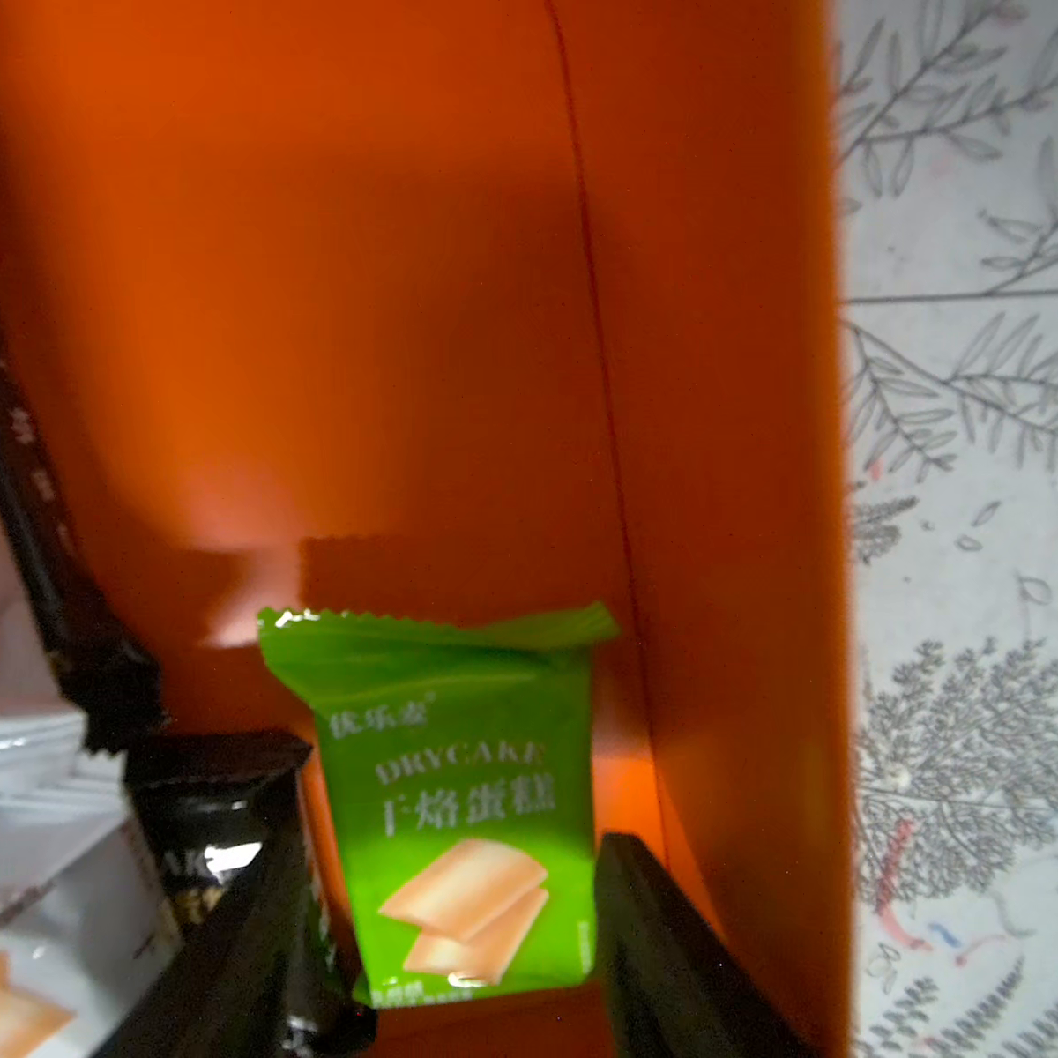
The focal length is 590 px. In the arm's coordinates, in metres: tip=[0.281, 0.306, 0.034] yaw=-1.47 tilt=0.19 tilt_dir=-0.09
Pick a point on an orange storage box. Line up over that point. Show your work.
Orange storage box: pixel (409, 270)
Where the gripper would land: (454, 853)
Gap right in the picture ≈ -0.006 m
Gap up in the picture ≈ 0.085 m
Picture right, in the arm's axes = (cos(yaw), sin(yaw)) = (cos(-1.47), sin(-1.47)) = (0.101, -0.995)
Picture up, in the arm's axes = (-sin(yaw), cos(yaw)) = (0.995, 0.101)
Move = gap right × picture right + gap up × picture up = -0.006 × (0.101, -0.995) + 0.085 × (0.995, 0.101) = (0.084, 0.015) m
New position = tip + move = (0.281, 0.306) + (0.084, 0.015) = (0.365, 0.321) m
Distance to move = √(0.084² + 0.015²) = 0.085 m
Lined up to begin with (within 0.02 m)? 0.085 ≥ 0.02, so no
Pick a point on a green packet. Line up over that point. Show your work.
Green packet: pixel (450, 714)
Where the gripper would land: (454, 853)
Gap right in the picture ≈ 0.000 m
Gap up in the picture ≈ 0.025 m
Picture right, in the arm's axes = (cos(yaw), sin(yaw)) = (cos(-1.47), sin(-1.47)) = (0.101, -0.995)
Picture up, in the arm's axes = (-sin(yaw), cos(yaw)) = (0.995, 0.101)
Move = gap right × picture right + gap up × picture up = 0.000 × (0.101, -0.995) + 0.025 × (0.995, 0.101) = (0.025, 0.003) m
New position = tip + move = (0.281, 0.306) + (0.025, 0.003) = (0.306, 0.309) m
Distance to move = √(0.025² + 0.003²) = 0.025 m
Lined up to begin with (within 0.02 m)? 0.025 ≥ 0.02, so no
